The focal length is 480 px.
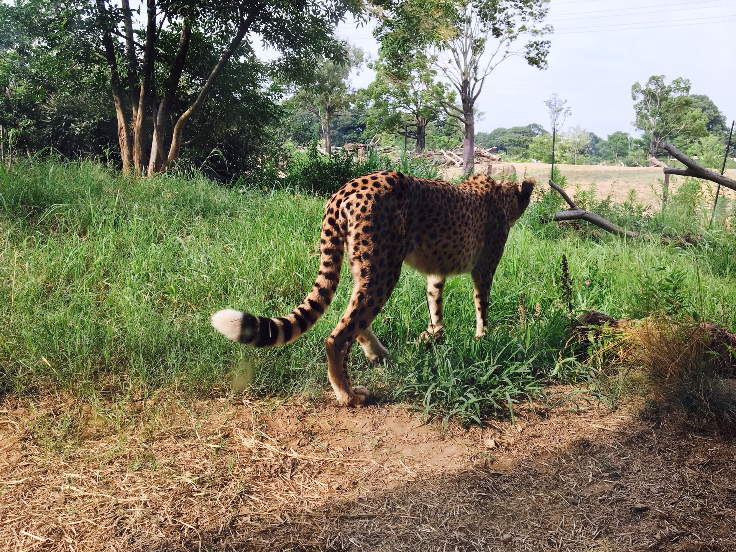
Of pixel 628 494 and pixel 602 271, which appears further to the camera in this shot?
pixel 602 271

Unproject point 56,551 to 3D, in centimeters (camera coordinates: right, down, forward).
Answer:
(-114, 101, 178)

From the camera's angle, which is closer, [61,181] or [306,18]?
[61,181]

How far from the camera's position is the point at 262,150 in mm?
9742

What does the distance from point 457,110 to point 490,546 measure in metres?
20.9

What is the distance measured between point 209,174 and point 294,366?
6956 millimetres

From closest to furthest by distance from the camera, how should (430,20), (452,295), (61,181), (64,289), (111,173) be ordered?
(64,289), (452,295), (61,181), (111,173), (430,20)

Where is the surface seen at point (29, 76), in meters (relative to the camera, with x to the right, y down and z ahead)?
(-6.15, -3.62, 8.80)

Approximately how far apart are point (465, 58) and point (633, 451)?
20740mm

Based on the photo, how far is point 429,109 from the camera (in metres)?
22.6

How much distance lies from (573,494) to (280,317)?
1600mm

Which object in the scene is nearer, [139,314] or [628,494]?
[628,494]

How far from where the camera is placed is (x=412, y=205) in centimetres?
291

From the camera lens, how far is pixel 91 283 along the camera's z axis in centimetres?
353

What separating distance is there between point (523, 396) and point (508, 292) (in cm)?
130

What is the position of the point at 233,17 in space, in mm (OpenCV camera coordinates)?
(-2083, -4002, 7500)

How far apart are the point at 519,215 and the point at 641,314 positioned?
1.30 metres

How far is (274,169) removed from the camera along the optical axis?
8.95m

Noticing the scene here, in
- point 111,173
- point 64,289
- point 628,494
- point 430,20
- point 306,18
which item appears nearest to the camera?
point 628,494

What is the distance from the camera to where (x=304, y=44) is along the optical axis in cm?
807

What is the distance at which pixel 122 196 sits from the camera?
498cm

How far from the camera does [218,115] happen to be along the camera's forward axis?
8.96 metres

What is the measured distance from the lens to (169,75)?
327 inches
